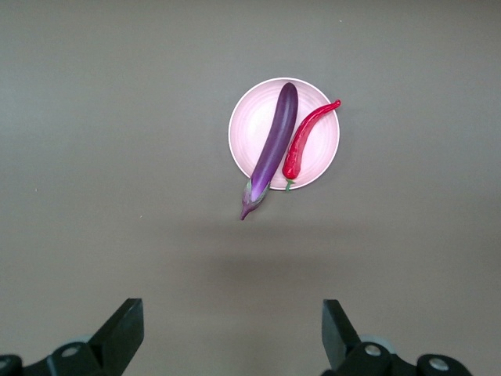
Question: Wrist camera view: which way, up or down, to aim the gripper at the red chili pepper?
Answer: up

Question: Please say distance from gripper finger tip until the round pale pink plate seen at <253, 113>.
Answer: 43.7 centimeters

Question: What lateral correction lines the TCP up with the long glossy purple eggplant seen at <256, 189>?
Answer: right 1.6 centimeters

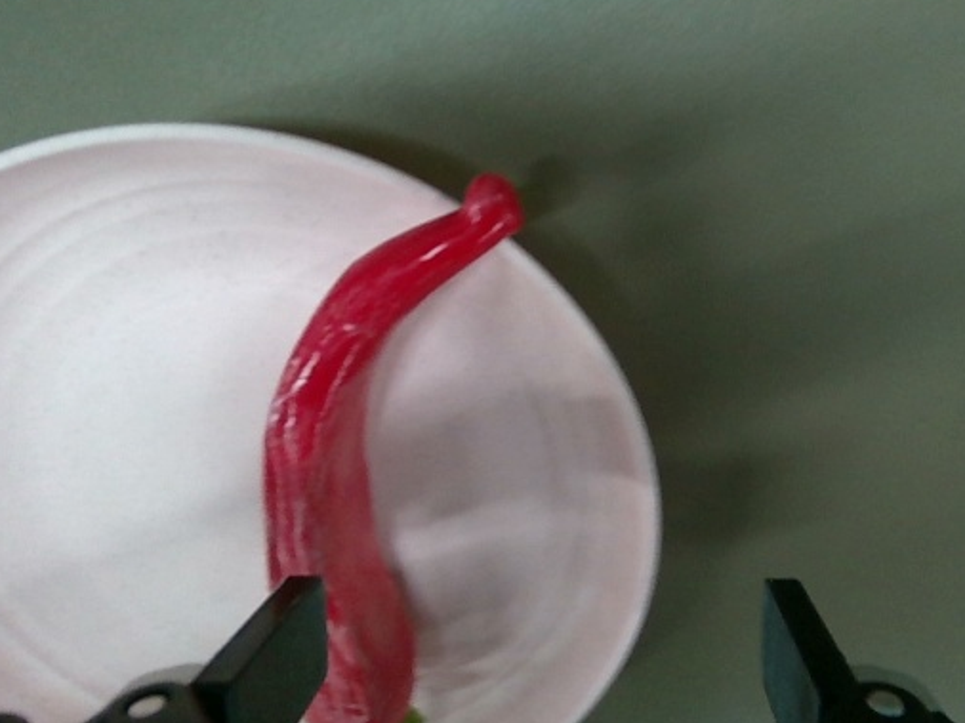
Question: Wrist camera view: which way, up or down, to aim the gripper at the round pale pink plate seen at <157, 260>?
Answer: up

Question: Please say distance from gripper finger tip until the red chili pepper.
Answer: 6.0 centimeters

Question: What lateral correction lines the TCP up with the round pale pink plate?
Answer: left 9.1 centimeters

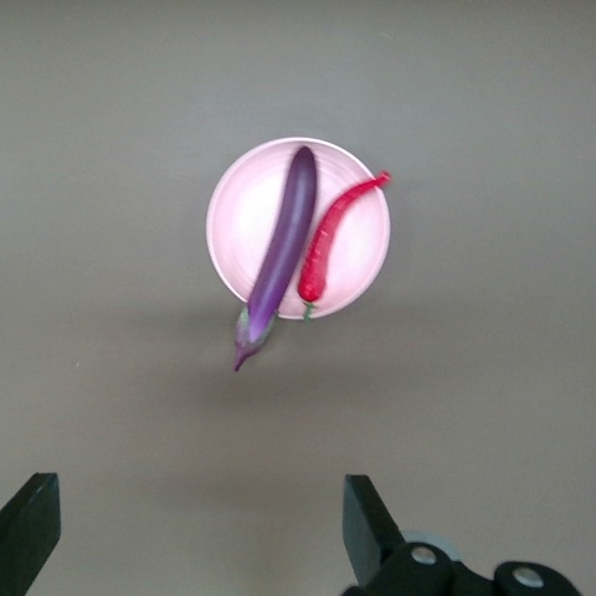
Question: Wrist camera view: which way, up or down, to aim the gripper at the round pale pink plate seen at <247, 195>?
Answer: up

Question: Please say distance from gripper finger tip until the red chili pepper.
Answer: 39.6 centimeters

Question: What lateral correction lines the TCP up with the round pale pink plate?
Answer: right 2.5 centimeters

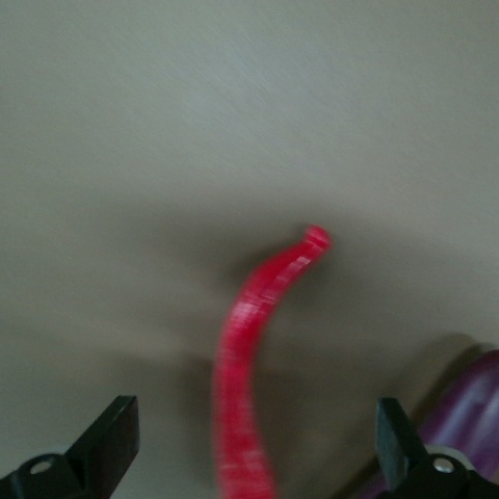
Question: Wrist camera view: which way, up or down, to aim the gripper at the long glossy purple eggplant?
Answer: down

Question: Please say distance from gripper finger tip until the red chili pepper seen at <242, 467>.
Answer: 7.7 centimeters

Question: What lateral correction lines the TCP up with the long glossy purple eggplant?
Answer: right 10.2 centimeters

